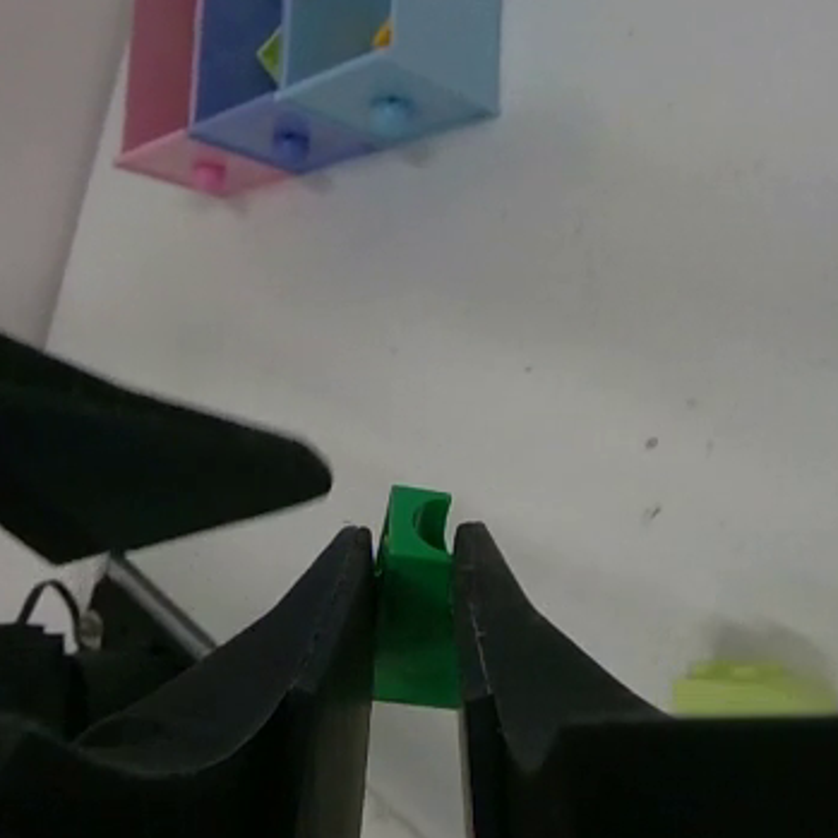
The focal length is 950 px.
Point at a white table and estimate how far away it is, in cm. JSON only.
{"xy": [831, 200], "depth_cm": 33.3}
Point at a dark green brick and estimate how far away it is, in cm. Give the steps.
Pixel: (414, 651)
Edge pixels: (416, 488), (416, 704)
Size in the image = 704 − 488 = 216 px
Physical size ≈ 3.1 cm
Distance = focal length × physical size / size in the image = 950 × 3.1 / 216 = 13.6 cm
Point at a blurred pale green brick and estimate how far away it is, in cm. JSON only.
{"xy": [755, 683], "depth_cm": 30.7}
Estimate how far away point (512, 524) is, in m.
0.413
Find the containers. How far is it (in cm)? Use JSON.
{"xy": [399, 80], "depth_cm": 41.0}
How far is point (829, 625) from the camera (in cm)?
31.8
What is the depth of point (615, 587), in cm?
37.5
